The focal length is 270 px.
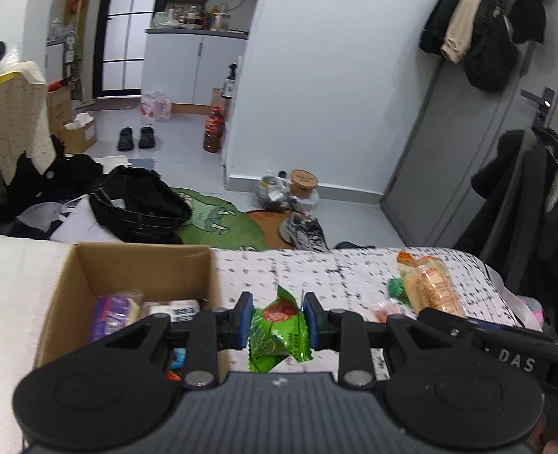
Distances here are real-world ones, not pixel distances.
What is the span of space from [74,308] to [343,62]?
1.288m

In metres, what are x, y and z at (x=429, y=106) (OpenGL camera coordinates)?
(0.794, 0.646, -1.178)

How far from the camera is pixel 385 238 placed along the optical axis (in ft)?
4.489

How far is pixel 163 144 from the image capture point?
1625 mm

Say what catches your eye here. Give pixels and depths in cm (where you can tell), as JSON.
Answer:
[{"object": "green snack packet", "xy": [278, 328], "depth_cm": 13.7}, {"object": "cardboard box", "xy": [78, 283], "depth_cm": 22.2}, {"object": "black bag", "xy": [136, 206], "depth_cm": 84.5}, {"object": "tub", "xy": [304, 182], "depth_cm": 127.1}, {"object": "dark coat", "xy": [530, 210]}, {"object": "green rug", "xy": [216, 224], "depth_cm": 114.0}]

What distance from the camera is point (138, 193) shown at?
883 mm

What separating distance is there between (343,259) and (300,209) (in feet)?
2.876

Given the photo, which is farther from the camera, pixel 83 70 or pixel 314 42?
pixel 83 70

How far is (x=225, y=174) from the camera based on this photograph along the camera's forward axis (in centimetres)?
140.5

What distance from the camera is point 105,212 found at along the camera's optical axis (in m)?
0.767

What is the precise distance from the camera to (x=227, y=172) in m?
1.366

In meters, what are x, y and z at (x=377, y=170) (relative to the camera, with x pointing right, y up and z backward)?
(0.562, 0.325, -1.466)

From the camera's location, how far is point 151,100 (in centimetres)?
184.3

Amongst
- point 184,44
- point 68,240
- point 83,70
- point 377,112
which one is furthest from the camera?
point 83,70

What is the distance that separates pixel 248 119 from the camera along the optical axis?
1209mm

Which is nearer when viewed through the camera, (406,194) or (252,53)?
(252,53)

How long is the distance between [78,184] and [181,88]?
1.425 metres

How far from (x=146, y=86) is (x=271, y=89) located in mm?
1496
